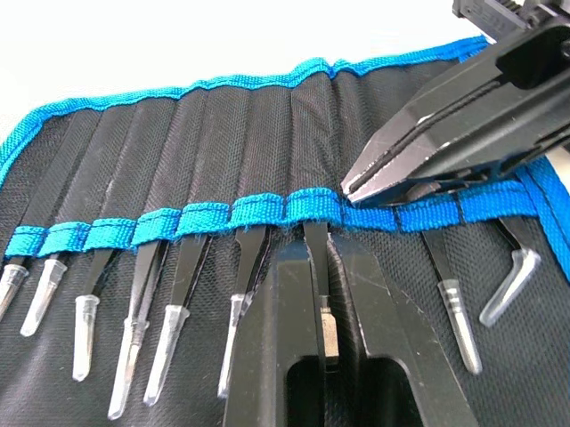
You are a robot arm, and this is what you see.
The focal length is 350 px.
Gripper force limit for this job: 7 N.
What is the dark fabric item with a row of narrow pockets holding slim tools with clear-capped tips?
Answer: It is a tool roll.
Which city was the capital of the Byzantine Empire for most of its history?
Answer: Constantinople
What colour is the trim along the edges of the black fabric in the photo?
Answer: The trim is bright blue.
Report the depth value at the spot at pixel (188, 382). Report lengths in inches.
Answer: Around 4 inches.
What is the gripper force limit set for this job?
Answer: 7 N
Judging from the image, how far is the spot at pixel (294, 203) from the tool roll @ (223, 133)? Report lengths in inches.
Answer: Around 2 inches.
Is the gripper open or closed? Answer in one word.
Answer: Open
Is the spot at pixel (252, 189) farther from the camera than the spot at pixel (94, 35), or is it the other way around?
Answer: The spot at pixel (94, 35).
